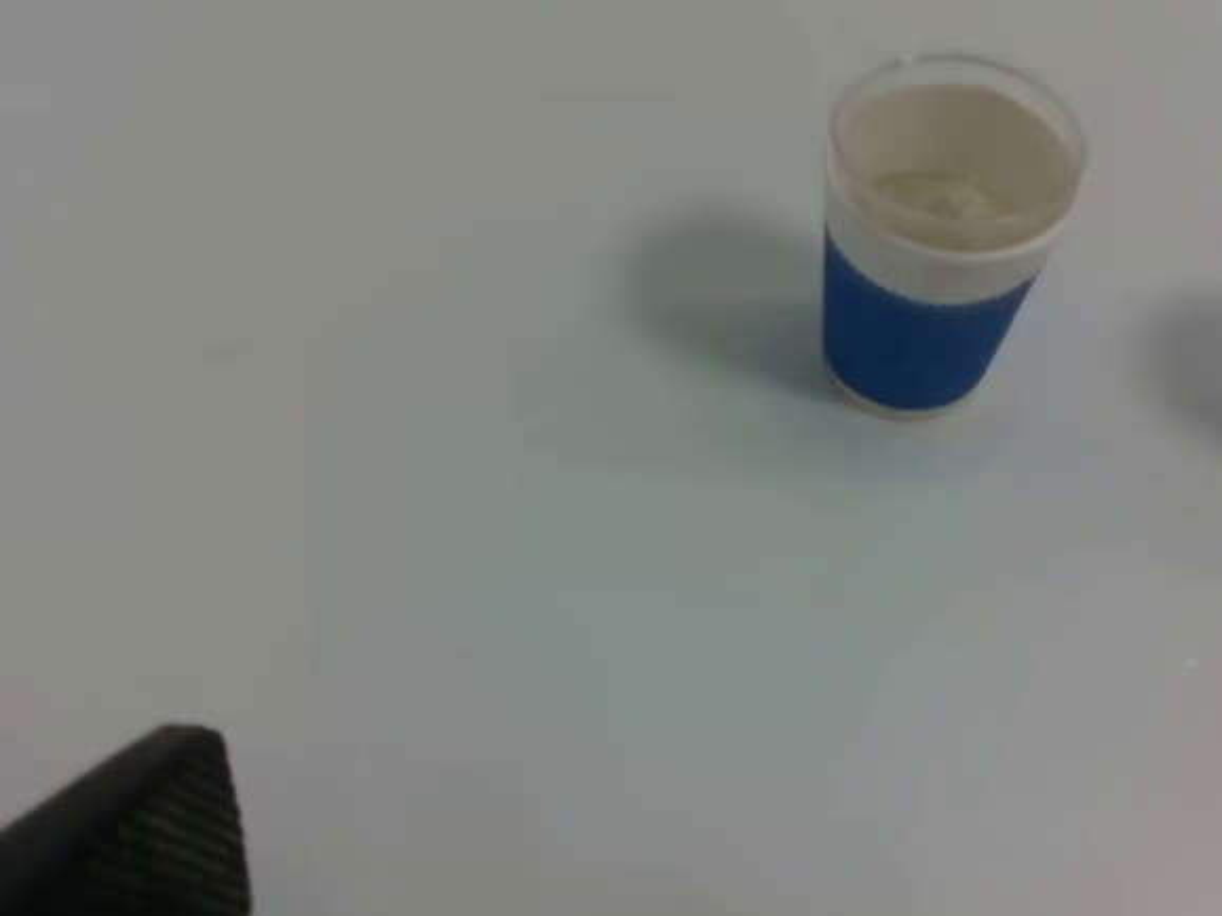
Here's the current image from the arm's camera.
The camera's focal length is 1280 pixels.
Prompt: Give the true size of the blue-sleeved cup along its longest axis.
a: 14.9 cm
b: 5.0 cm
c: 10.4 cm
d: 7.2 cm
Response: c: 10.4 cm

